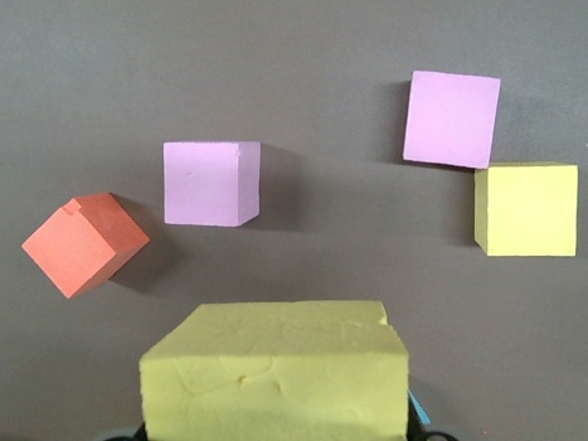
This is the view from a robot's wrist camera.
Query: Give me the width of the pink block at column 451, row 106, please. (Unit: centimetres) Roughly is fine. Use a full sentence.
Result: A gripper closing on the pink block at column 451, row 106 needs an opening of about 6 centimetres.
Query: Who's closer to the camera, the pink block at column 451, row 106 or the yellow matte foam cube at column 275, row 402? Use a full sentence.
Result: Of the two, the pink block at column 451, row 106 and the yellow matte foam cube at column 275, row 402, the one nearest the camera is the yellow matte foam cube.
Query: Based on this photo, what's the distance between the pink block at column 451, row 106 and the yellow matte foam cube at column 275, row 402? (Unit: centimetres) Roughly is fine. Use a full sentence.
Result: The distance of the pink block at column 451, row 106 from the yellow matte foam cube at column 275, row 402 is about 27 centimetres.
